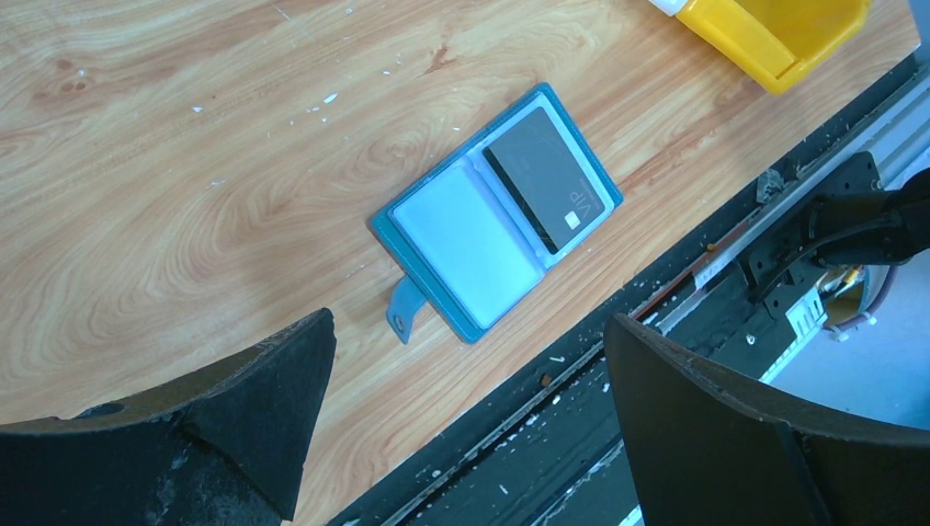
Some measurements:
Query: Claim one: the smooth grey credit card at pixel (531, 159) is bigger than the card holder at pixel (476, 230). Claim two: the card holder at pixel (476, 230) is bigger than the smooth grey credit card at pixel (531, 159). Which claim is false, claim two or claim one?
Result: Claim one
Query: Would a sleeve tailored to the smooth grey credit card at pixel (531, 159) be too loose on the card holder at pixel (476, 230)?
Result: No
